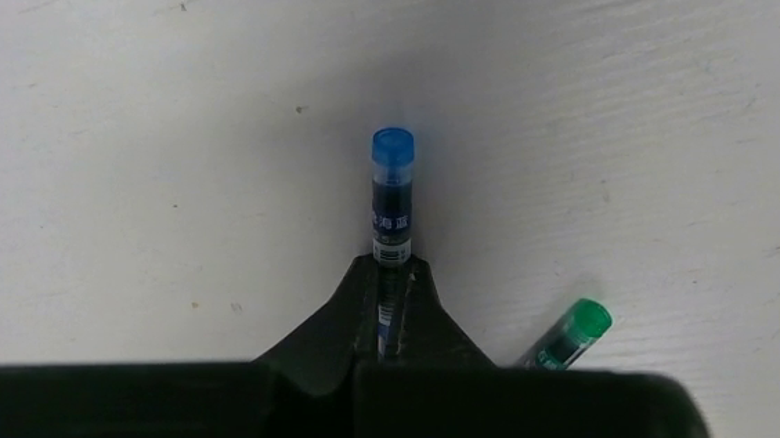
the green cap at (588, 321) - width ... 1.1 cm.
